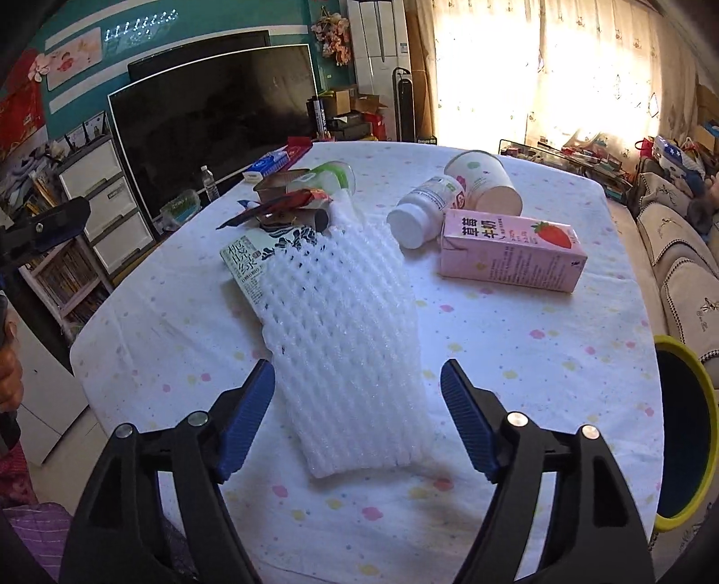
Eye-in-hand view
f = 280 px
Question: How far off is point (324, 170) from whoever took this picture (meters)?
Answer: 0.297 m

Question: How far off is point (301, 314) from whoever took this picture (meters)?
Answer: 0.137 m

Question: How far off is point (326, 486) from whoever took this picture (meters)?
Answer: 0.118 m

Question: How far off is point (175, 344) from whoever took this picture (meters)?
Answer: 0.198 m

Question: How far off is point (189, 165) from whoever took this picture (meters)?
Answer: 1.317 m

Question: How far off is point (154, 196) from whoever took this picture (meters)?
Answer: 1.209 m

